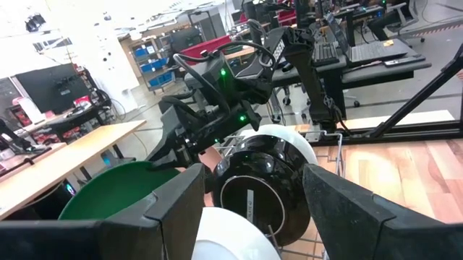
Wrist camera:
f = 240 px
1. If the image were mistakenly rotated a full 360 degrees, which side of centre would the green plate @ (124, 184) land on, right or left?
left
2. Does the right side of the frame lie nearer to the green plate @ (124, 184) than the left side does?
no
